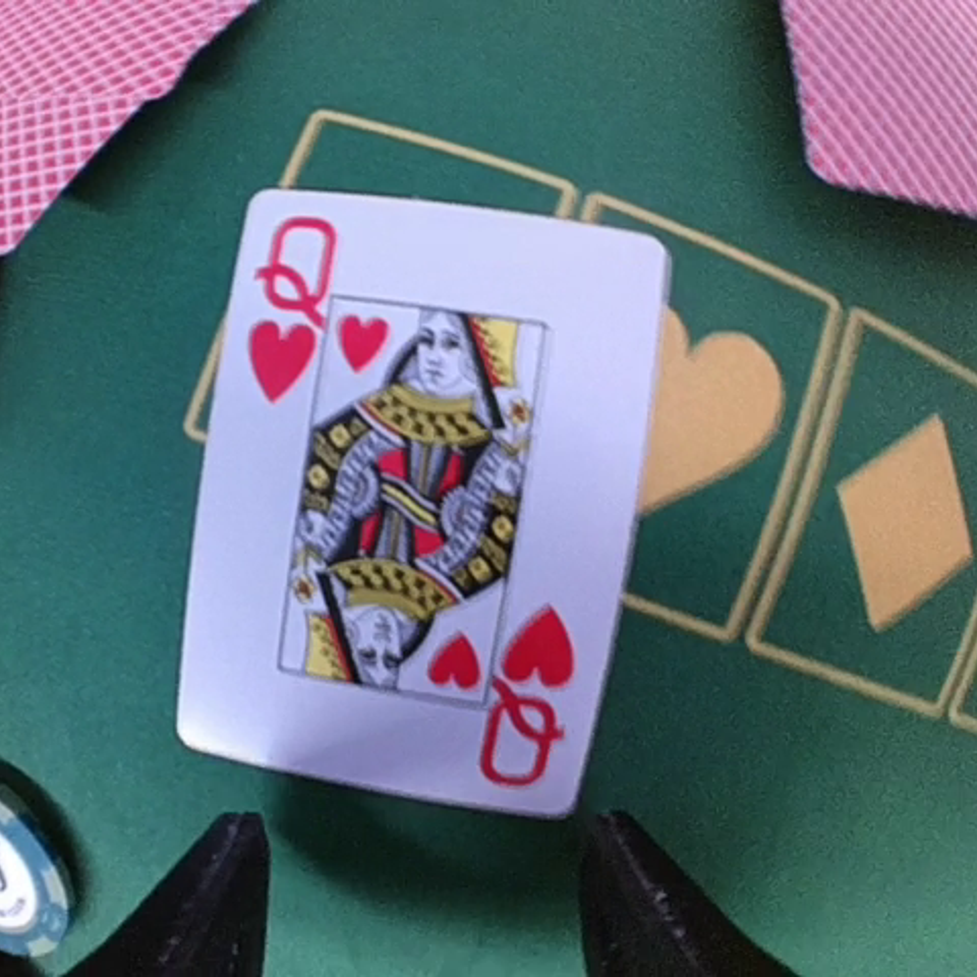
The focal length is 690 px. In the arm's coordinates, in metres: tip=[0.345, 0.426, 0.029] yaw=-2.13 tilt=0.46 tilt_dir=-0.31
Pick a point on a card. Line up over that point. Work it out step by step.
Card: pixel (428, 426)
Going straight down, the gripper lands at: (428, 835)
Gap right in the picture ≈ 0.002 m
Gap up in the picture ≈ 0.063 m
Picture right, in the arm's axes = (cos(yaw), sin(yaw)) = (cos(-2.13), sin(-2.13)) = (-0.531, -0.848)
Picture up, in the arm's axes = (-sin(yaw), cos(yaw)) = (0.848, -0.531)
Move = gap right × picture right + gap up × picture up = 0.002 × (-0.531, -0.848) + 0.063 × (0.848, -0.531) = (0.052, -0.035) m
New position = tip + move = (0.345, 0.426) + (0.052, -0.035) = (0.397, 0.391) m
Length of the move = √(0.052² + (-0.035)²) = 0.063 m
Lined up already (within 0.02 m)? 0.063 ≥ 0.02, so no
